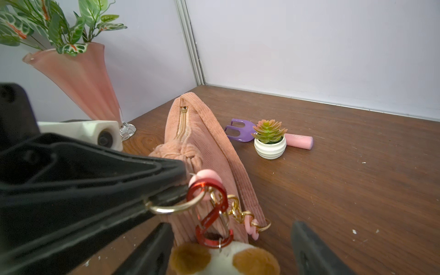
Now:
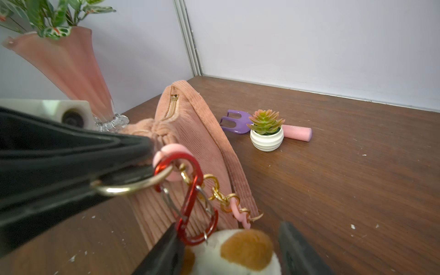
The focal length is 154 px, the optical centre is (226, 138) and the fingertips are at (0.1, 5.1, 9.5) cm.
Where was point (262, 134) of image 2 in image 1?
[266, 143]
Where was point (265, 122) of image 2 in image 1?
[269, 131]
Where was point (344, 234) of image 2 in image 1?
[346, 239]
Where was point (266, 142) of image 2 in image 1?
[270, 150]
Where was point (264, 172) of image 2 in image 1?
[268, 179]
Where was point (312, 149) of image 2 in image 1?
[313, 157]
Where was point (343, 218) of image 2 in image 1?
[345, 224]
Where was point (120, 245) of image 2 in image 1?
[132, 250]
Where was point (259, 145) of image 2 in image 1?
[263, 154]
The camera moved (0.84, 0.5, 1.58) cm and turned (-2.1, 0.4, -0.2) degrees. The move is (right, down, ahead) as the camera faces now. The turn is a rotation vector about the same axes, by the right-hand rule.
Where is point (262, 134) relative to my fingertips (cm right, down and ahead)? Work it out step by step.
Same point in image 1: (266, 143)
Lens distortion: small
With the camera's turn undone = (266, 143) rotated by (2.1, -0.4, 0.2) degrees = (265, 137)
Shift in x = 265 - 262 = 3 px, too small to triangulate
Depth ≈ 29.3 cm
Right of the camera ≈ 6.9 cm
Down from the camera ≈ -0.6 cm
Offset = (right, down, depth) - fingertips = (6.9, -0.6, 29.3) - (0.1, 5.1, 9.5) = (6.8, -5.7, 19.8) cm
Would the fingertips close on that exact spot? no
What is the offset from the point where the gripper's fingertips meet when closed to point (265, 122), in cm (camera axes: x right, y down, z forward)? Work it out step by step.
Same point in image 1: (269, 131)
Lens distortion: small
With the camera's turn undone = (269, 131) rotated by (2.1, -0.4, 0.2) degrees = (268, 125)
Shift in x = 268 - 265 = 3 px, too small to triangulate
Depth ≈ 28.4 cm
Right of the camera ≈ 7.2 cm
Down from the camera ≈ -2.7 cm
Offset = (right, down, depth) - fingertips = (7.2, -2.7, 28.4) - (0.1, 5.1, 9.5) = (7.1, -7.8, 18.9) cm
Would the fingertips close on that exact spot? no
